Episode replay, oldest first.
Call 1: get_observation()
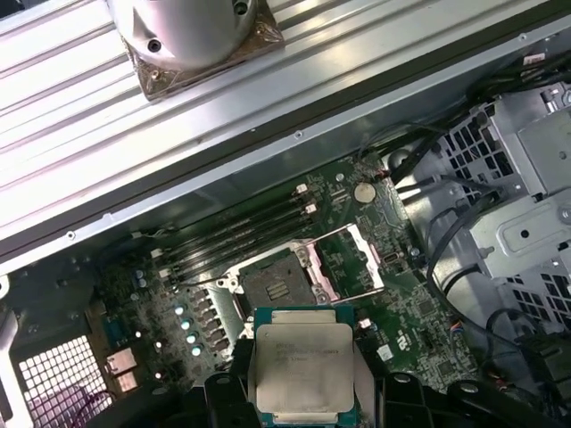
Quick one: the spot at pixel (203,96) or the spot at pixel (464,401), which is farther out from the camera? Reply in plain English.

Between the spot at pixel (464,401) and the spot at pixel (203,96), the more distant from the lens is the spot at pixel (203,96).

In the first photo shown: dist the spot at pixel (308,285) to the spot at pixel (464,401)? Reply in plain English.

Measured in 3D, the distance from the spot at pixel (308,285) to the spot at pixel (464,401) is 0.233 m.

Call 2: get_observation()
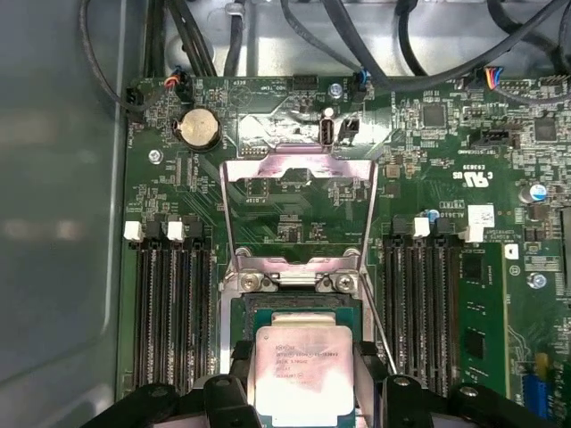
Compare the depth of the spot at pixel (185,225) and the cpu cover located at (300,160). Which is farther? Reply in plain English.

Seen from the camera, of the spot at pixel (185,225) and the cpu cover located at (300,160) the further one is the spot at pixel (185,225).

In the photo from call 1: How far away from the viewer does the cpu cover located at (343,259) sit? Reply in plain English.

The cpu cover located at (343,259) lies at roughly 0.338 m from the camera.

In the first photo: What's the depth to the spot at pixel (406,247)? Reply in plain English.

The camera sees the spot at pixel (406,247) at a depth of 0.337 m.

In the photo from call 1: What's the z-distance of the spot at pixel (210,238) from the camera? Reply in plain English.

The distance between the camera and the spot at pixel (210,238) comes out to 0.340 m.

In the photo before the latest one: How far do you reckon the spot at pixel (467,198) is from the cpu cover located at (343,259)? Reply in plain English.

Taking depth into account, the spot at pixel (467,198) and the cpu cover located at (343,259) are 0.137 m apart.

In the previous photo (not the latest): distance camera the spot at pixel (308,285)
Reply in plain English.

The range from the camera to the spot at pixel (308,285) is 0.332 m.

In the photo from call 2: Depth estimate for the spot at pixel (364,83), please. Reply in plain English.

The distance between the camera and the spot at pixel (364,83) comes out to 0.173 m.

